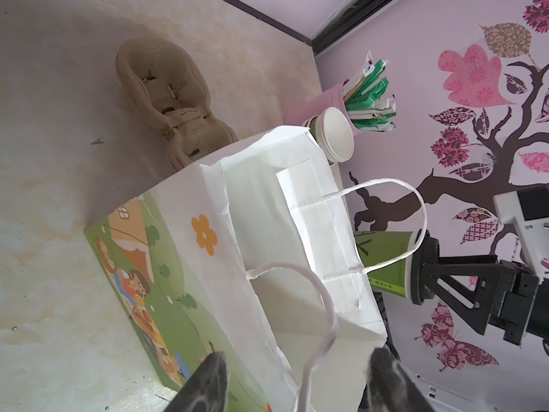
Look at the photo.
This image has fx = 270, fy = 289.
Alignment to the pulp cup carrier, two components please: lateral and vertical. Answer in cm. A rough figure will do. Answer in JSON. Use signs: + is right and up.
=> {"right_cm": -18, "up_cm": 4}
How far forward until the jaws are level with the pulp cup carrier? Answer in cm. A rough figure will do. Answer in JSON.
=> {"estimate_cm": 37}
